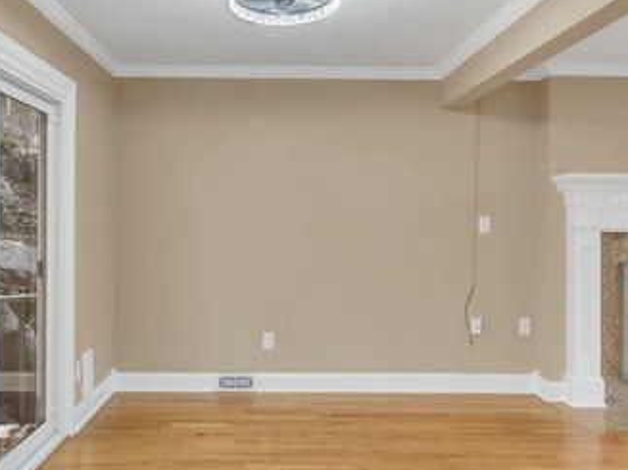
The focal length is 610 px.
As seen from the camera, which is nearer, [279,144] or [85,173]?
[85,173]

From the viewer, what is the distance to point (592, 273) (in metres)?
4.49

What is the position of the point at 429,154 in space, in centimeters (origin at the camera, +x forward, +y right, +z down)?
(471, 88, -62)

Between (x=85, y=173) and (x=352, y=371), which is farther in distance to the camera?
(x=352, y=371)

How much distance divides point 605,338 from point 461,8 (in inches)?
107

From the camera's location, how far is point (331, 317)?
470 cm

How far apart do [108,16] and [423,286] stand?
9.58 feet

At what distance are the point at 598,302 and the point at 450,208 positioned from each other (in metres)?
1.23

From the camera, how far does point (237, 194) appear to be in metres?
4.63

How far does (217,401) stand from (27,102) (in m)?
2.44

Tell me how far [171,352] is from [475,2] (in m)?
3.20

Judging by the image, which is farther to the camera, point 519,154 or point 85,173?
point 519,154

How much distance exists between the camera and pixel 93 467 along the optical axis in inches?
126

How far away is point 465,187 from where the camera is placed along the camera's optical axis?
4724mm

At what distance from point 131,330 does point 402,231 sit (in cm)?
221

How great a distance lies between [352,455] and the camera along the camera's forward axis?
3.46m

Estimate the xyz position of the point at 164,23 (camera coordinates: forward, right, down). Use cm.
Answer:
(346, -87, -123)

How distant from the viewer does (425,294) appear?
4723 mm

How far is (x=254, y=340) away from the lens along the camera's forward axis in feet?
15.3

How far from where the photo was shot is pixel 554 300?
4.57m

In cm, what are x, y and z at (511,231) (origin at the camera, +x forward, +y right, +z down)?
(475, 151, -3)
